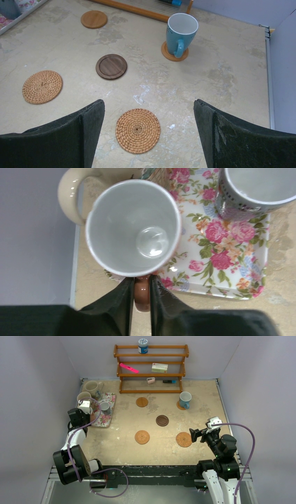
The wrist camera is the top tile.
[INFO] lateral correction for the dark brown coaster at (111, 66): Left.
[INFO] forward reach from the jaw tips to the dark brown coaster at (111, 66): 24.0 centimeters.
